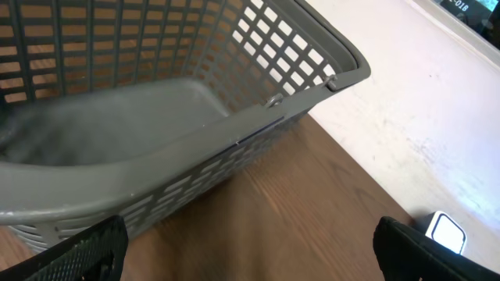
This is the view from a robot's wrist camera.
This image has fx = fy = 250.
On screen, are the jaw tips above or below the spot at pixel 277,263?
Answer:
above
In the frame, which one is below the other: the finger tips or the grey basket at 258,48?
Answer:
the finger tips
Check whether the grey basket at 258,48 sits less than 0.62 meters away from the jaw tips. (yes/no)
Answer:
yes
